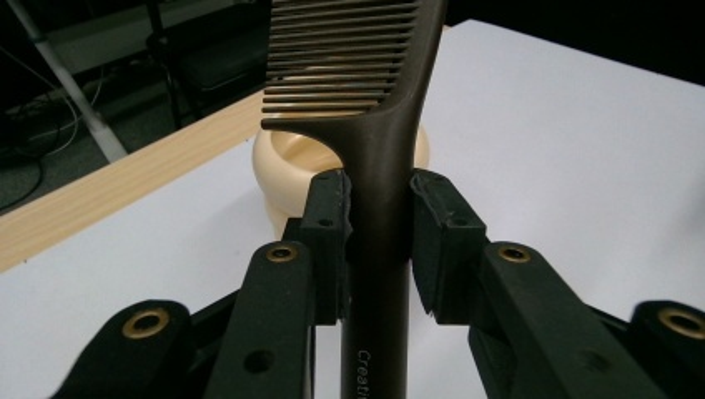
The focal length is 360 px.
In this image, the depth of the spot at pixel 511,288 is roughly 6.3 centimeters.
The distance from the camera to the spot at pixel 345,175 is 10.0 centimeters.
The spot at pixel 650,251 and the spot at pixel 509,90 are 21.8 centimeters apart.
In camera coordinates, the spot at pixel 650,251 has a depth of 25.9 centimeters.
